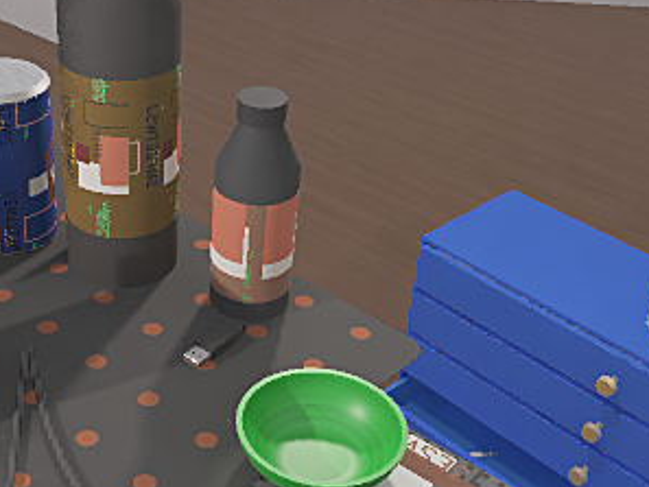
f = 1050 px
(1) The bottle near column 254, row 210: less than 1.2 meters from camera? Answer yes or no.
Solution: yes
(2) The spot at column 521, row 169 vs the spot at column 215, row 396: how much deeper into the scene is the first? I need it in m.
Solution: 2.216
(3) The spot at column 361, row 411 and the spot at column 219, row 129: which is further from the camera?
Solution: spot at column 219, row 129
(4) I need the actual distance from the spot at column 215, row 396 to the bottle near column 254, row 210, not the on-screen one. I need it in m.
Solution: 0.113
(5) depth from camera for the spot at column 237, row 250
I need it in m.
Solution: 0.647
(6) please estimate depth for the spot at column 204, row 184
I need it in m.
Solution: 2.614
